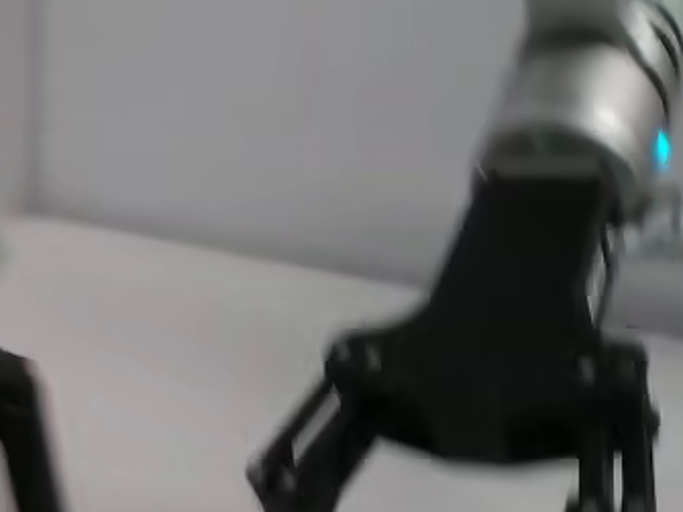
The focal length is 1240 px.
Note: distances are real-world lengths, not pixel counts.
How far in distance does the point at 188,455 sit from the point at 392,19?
34.8 centimetres

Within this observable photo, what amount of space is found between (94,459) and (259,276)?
0.259 meters

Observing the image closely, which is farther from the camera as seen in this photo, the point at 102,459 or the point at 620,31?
the point at 102,459

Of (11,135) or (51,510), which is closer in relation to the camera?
(51,510)

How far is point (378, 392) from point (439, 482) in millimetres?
265

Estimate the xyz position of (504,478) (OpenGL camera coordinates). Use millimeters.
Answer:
(81, -111, -618)

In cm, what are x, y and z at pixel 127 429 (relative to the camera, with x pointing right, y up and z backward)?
(-10.5, -8.5, -62.0)

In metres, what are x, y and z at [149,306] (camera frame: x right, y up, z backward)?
(-0.116, -0.031, -0.762)

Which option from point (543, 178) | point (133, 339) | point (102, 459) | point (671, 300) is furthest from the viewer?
point (671, 300)

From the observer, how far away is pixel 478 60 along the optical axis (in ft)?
2.679

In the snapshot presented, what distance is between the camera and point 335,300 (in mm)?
808

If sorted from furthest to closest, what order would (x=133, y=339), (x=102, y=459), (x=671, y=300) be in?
(x=671, y=300) → (x=133, y=339) → (x=102, y=459)

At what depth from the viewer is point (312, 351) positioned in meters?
0.730

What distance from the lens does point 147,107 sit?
0.868 m

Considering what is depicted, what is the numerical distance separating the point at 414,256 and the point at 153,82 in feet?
0.707

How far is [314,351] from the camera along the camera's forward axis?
730mm

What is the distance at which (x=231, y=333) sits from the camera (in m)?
0.741

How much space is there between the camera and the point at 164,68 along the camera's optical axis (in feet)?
2.812

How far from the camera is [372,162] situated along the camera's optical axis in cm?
85.1

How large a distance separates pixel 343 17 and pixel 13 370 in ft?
1.491

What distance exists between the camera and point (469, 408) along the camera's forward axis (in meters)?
0.342

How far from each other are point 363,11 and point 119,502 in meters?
0.393

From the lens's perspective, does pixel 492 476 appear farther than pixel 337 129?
No
